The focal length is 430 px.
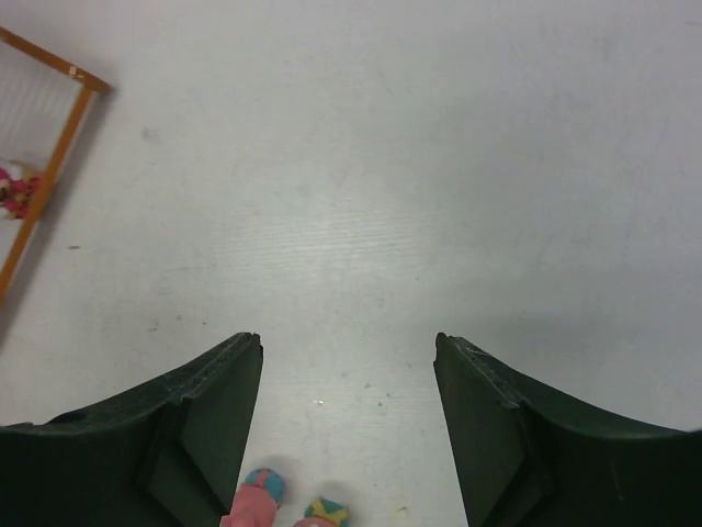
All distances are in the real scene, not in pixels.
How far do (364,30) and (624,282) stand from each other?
0.930 feet

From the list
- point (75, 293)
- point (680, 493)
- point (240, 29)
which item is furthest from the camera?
point (75, 293)

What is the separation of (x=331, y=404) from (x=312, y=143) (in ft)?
0.716

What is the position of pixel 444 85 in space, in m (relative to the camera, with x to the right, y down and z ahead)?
(0.076, -0.141, 0.342)

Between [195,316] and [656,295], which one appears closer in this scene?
[656,295]

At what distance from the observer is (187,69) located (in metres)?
0.385

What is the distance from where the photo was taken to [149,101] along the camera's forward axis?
1.287 feet

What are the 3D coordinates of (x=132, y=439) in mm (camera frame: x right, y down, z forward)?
(-32, 26, 62)

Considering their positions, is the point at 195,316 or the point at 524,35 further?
the point at 195,316

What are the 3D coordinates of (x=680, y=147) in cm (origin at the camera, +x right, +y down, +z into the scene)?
(24.0, -8.3, 30.9)

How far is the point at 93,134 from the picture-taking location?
401 mm

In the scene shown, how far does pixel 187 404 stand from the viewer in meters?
0.082

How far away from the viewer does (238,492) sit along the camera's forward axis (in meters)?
0.335

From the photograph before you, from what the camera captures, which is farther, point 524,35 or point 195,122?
point 195,122

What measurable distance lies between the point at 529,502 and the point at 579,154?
12.31 inches

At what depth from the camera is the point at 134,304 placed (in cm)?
39.4

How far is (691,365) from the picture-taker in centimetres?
30.5

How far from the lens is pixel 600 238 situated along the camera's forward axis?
318 millimetres

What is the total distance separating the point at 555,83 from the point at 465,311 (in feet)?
0.611

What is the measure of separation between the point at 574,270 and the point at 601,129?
107mm

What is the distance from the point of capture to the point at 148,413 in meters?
0.073

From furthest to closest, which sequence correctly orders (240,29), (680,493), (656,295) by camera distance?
(240,29) > (656,295) > (680,493)

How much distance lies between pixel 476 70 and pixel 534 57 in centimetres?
4.4
